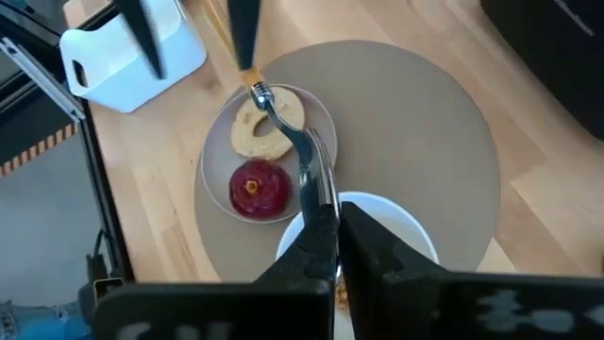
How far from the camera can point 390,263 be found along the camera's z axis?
2.50 inches

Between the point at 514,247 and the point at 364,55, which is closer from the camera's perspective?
the point at 514,247

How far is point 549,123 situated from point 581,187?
0.238 feet

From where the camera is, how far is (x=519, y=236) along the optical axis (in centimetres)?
30.6

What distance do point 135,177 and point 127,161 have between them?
3.3 cm

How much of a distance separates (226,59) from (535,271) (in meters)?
0.477

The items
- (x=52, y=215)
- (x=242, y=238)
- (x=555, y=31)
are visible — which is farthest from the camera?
(x=52, y=215)

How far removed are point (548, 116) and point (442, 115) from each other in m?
0.107

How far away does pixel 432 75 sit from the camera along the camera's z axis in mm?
378

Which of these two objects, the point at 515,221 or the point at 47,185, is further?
the point at 47,185

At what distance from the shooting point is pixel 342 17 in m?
0.440

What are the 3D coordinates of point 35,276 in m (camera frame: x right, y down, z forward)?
(-0.407, 0.164, 0.467)

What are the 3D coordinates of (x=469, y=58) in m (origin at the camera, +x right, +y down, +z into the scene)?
(0.207, -0.136, 0.371)

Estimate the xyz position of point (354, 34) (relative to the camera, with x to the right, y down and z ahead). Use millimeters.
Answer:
(76, -189, 426)

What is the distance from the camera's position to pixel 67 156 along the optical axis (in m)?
0.518

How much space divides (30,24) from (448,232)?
2.315 ft

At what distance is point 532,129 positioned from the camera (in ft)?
1.079

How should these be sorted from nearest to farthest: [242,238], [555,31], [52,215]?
1. [555,31]
2. [242,238]
3. [52,215]

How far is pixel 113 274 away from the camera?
414 mm

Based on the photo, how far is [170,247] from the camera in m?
0.417

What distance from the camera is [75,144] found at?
1.709 feet

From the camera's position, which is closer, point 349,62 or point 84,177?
point 349,62
